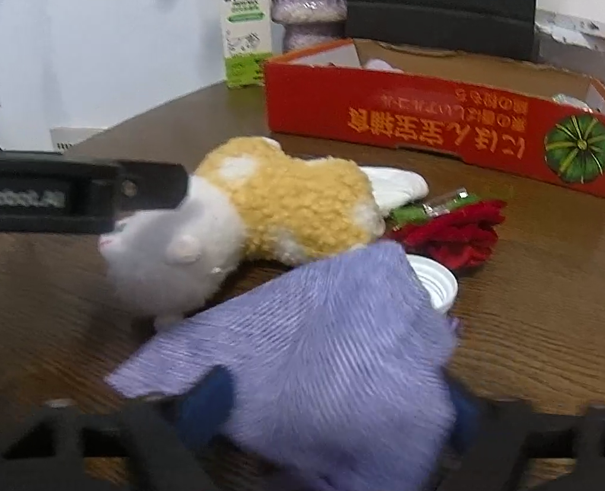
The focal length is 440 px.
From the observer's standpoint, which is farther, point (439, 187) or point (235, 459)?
point (439, 187)

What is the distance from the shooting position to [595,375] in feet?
0.519

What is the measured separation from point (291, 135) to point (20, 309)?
290 mm

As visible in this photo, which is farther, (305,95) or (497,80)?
(497,80)

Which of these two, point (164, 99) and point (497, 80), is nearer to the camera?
point (497, 80)

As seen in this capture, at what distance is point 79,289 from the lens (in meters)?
0.229

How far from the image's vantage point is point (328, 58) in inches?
19.60

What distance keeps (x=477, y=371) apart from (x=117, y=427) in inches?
5.64

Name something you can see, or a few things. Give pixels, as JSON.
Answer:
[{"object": "purple cloth", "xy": [329, 367]}]

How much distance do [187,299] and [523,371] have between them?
14.8 cm

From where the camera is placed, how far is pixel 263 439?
0.377 ft

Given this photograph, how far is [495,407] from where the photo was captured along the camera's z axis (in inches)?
3.39

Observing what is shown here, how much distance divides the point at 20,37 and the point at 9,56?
0.348 feet

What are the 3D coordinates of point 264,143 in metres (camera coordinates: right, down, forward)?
(-0.021, -0.055, 0.232)

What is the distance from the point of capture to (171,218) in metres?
0.184

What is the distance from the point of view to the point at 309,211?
0.659 feet

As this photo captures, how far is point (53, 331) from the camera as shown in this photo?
20.0 centimetres

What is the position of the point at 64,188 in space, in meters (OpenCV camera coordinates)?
(-0.064, -0.016, 0.106)
